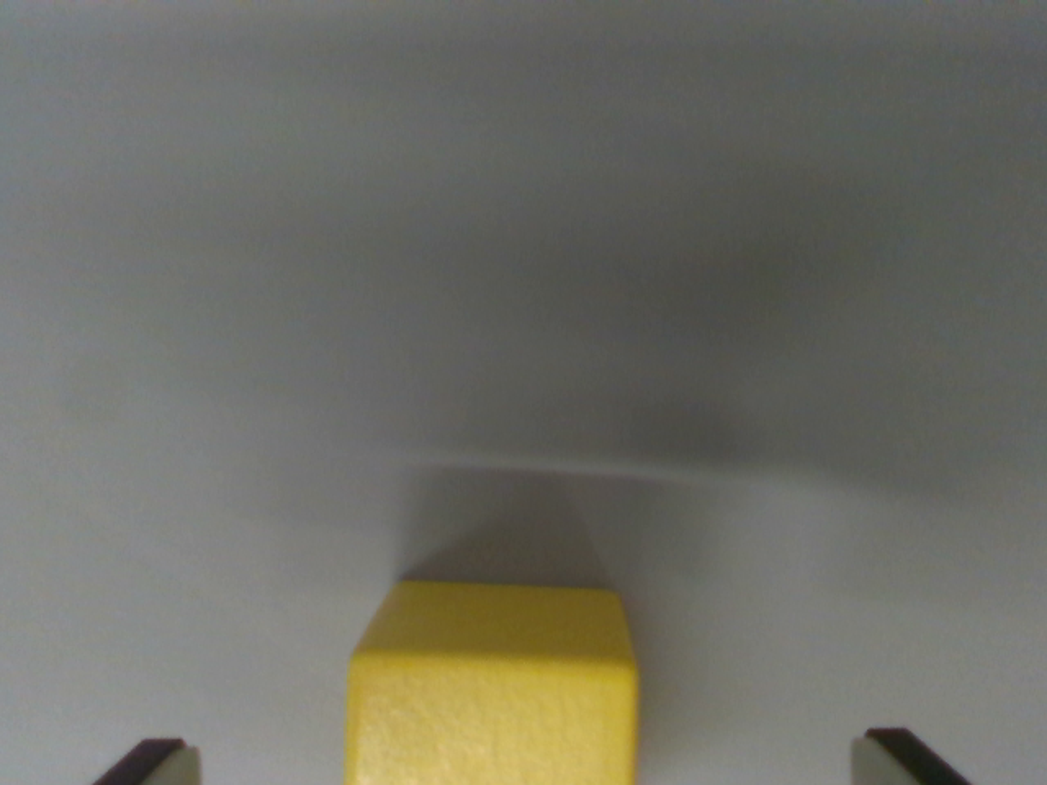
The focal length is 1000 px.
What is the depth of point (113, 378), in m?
0.187
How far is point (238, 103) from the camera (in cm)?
18.2
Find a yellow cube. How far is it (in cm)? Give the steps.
Pixel: (485, 686)
Edge pixels: (349, 683), (637, 683)
Size in the image = 637 - 349 = 288 px
Physical size ≈ 4.3 cm
Depth = focal length × physical size / size in the image = 1000 × 4.3 / 288 = 14.9 cm
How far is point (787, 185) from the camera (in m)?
0.181
